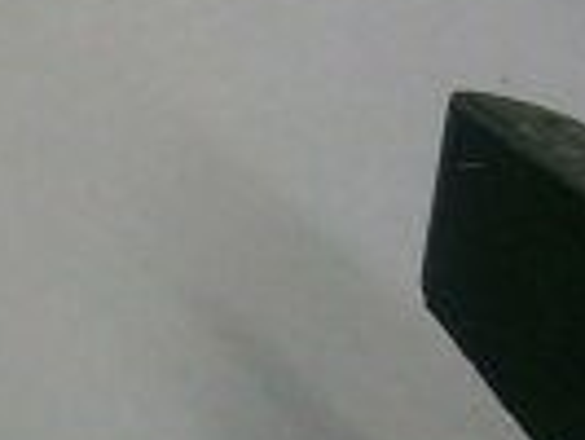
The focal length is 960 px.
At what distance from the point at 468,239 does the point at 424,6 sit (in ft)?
0.322

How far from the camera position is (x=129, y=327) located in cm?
16.8

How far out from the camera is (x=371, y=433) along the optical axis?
154 millimetres

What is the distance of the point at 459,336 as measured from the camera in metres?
0.110

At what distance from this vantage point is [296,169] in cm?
18.0

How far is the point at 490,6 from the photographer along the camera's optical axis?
7.58 inches

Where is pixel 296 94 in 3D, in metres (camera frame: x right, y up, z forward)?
(0.000, 0.024, 0.189)

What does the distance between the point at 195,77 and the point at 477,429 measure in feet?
0.285

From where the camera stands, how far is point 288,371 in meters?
0.160

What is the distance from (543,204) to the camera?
95mm

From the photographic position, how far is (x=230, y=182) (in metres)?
0.181

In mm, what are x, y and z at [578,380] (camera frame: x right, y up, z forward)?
(24, -14, 92)

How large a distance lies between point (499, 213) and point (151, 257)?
0.283 feet

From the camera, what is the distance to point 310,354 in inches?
6.36

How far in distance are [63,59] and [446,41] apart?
7.9 cm

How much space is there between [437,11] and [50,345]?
98 millimetres

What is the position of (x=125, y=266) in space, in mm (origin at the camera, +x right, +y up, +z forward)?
(-31, -9, 175)
